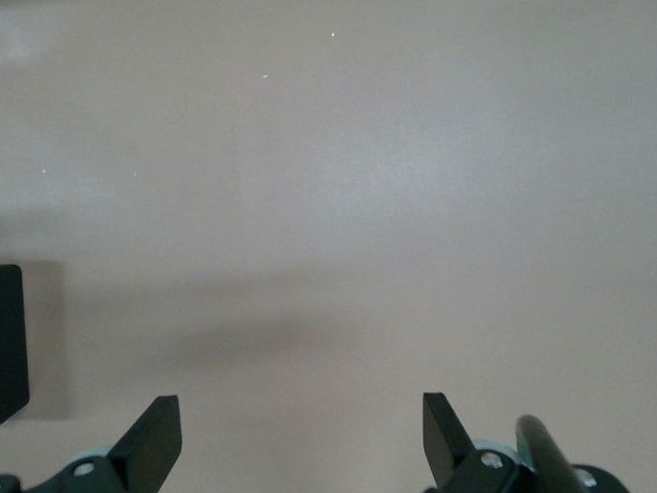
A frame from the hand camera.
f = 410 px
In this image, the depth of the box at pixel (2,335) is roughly 58 centimeters.
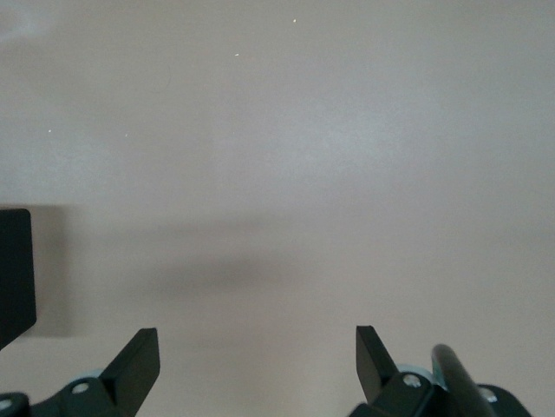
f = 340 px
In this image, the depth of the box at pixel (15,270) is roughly 56 centimeters.
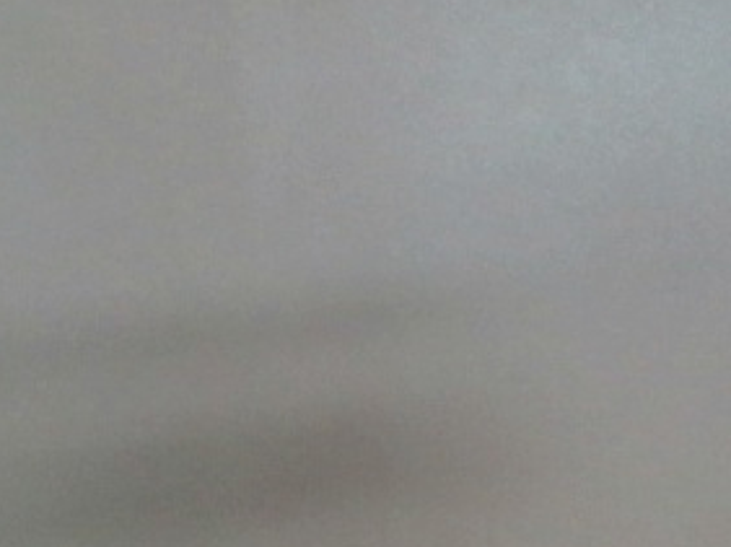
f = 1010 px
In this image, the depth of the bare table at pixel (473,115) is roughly 59 centimeters.
